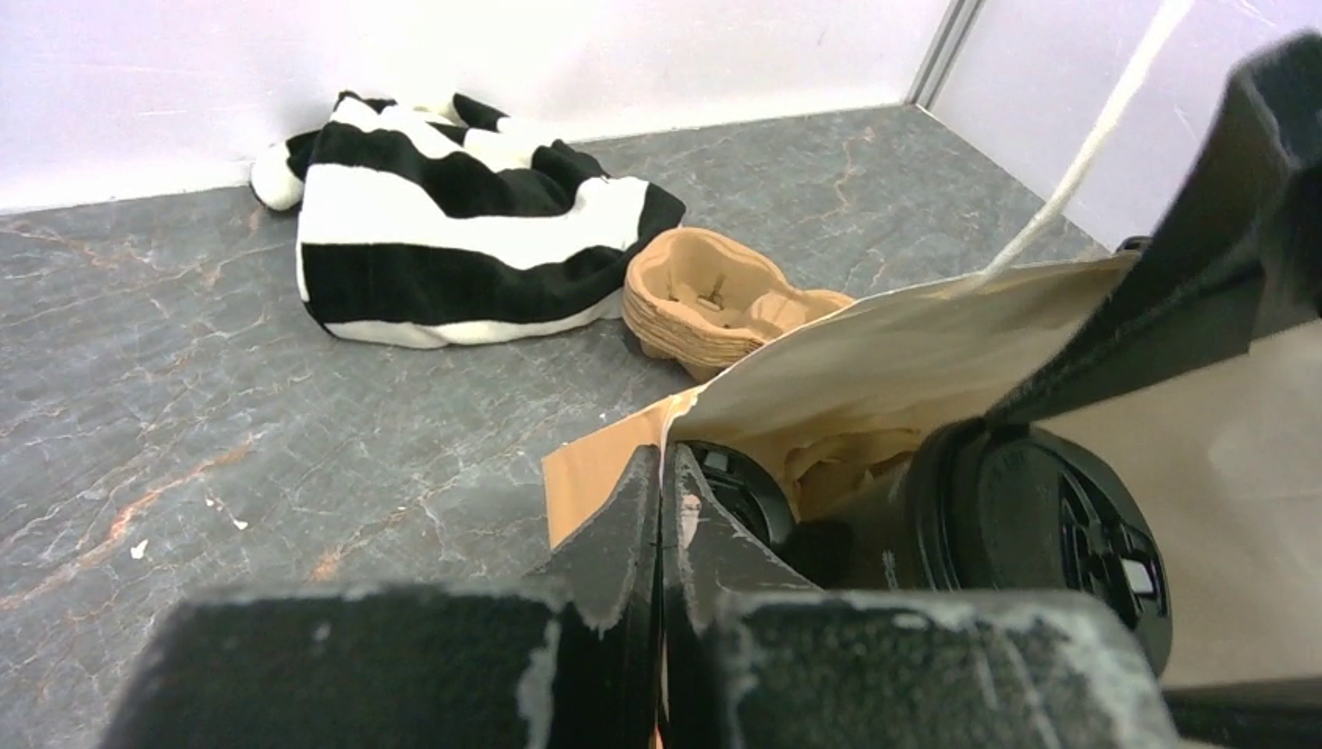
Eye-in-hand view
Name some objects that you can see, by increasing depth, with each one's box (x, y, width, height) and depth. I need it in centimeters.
black round plastic lid: [942, 428, 230, 245], 18.8 cm
black white striped cloth: [251, 92, 433, 256], 46.8 cm

